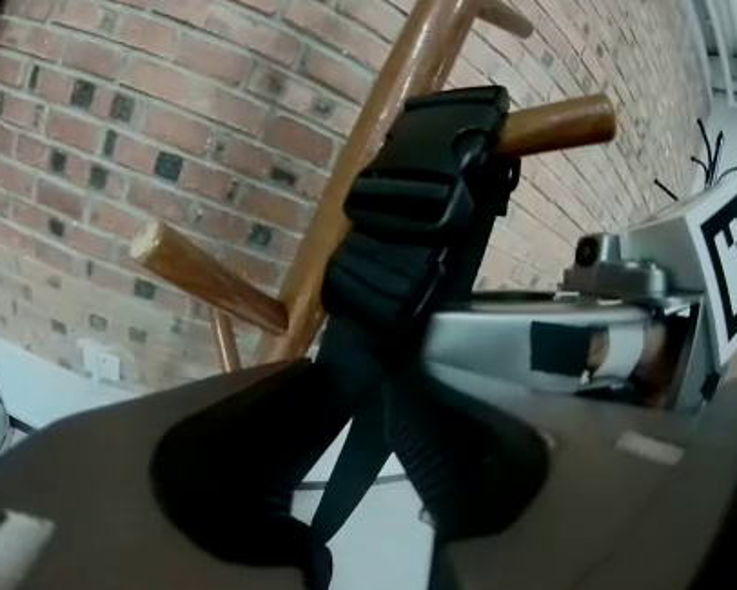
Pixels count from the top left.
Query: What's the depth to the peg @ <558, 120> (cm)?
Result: 7.0 cm
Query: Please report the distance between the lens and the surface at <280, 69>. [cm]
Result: 29.4 cm
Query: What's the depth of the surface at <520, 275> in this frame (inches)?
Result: 28.1 in
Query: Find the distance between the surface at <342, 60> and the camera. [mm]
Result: 311 mm
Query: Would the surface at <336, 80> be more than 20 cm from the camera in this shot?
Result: Yes
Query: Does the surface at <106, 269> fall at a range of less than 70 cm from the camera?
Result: Yes
